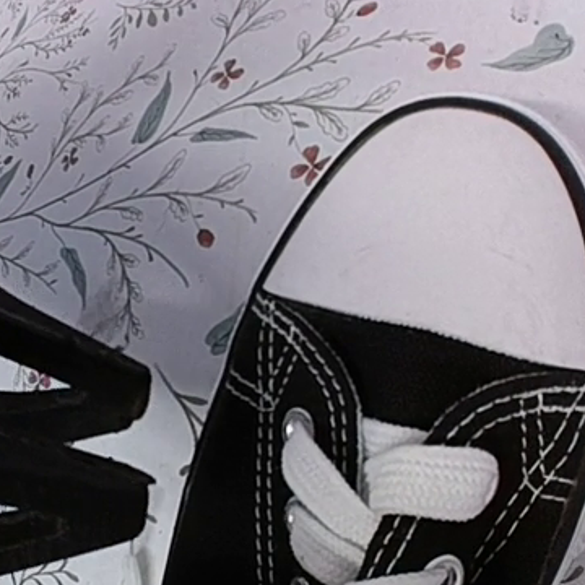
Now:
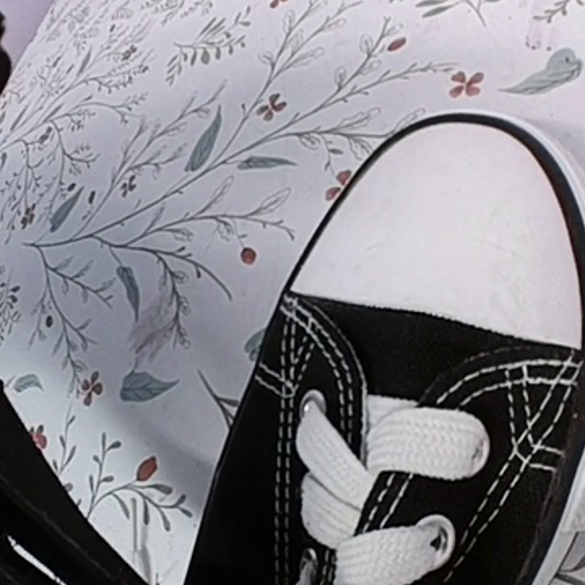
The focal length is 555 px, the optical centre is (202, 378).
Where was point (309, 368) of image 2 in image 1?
[292, 382]
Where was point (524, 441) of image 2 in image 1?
[535, 471]
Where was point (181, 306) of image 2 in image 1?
[132, 292]
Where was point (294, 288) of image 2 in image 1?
[269, 287]
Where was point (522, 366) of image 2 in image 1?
[538, 394]
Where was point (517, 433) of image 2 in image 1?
[529, 462]
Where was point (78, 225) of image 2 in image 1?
[17, 201]
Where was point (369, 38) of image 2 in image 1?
[336, 1]
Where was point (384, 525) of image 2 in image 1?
[391, 570]
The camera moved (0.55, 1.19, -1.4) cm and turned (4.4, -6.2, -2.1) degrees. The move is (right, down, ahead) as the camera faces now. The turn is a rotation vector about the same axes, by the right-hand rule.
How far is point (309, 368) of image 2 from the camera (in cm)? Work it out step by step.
In image 1: (292, 382)
Lens distortion: small
With the camera's turn undone = (292, 382) rotated by (-4.4, 6.2, 2.1) degrees = (354, 430)
Disparity in y = 430 - 368 = 62 px
Pixels from centre = 430 - 378 = 52 px
Depth = (focal length · move down - pixels from centre · move ahead) / disparity = (555 · 1.19 - 52 · (-1.4)) / 62 = (660.45 - (-72.8)) / 62 = 733.25 / 62 = 11.8 cm
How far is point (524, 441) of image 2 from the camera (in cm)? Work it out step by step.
In image 1: (535, 471)
Lens distortion: too large to triangulate
Depth ≈ 8.3 cm
